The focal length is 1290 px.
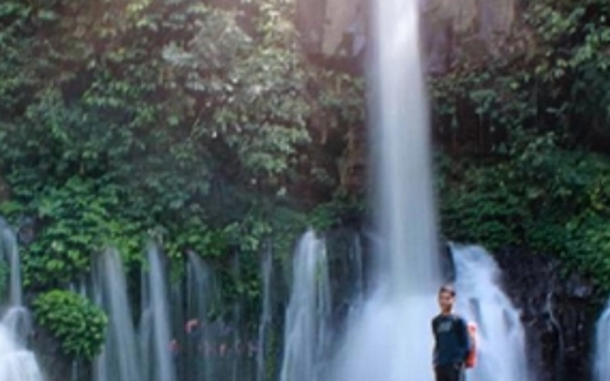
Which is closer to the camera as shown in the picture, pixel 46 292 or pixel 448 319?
pixel 448 319

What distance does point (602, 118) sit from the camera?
20.0 metres

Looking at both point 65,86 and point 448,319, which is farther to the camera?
point 65,86

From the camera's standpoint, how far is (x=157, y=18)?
1955 centimetres

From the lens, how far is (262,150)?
749 inches

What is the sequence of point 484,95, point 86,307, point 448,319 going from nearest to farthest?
point 448,319, point 86,307, point 484,95

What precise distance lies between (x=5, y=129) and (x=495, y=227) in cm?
735

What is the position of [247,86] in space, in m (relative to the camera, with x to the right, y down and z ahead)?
(-0.86, -1.54, 19.21)

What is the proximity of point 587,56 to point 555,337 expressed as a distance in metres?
4.58

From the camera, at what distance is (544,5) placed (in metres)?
20.7

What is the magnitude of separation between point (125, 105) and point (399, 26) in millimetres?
4927

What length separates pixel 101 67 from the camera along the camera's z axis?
19506 mm

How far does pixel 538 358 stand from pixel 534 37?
5712mm

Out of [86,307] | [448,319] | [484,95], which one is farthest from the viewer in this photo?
[484,95]

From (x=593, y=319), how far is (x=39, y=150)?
819cm

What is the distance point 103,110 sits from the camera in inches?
759

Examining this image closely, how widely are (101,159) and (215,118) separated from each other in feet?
5.83

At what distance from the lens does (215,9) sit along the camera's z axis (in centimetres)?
1973

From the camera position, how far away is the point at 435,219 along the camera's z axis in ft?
64.5

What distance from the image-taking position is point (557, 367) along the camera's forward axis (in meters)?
17.2

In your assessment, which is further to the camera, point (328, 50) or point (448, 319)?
point (328, 50)

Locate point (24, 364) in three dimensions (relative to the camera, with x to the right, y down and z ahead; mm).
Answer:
(-3570, 2219, 16132)

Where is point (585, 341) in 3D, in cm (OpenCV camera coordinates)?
(373, 202, 1744)
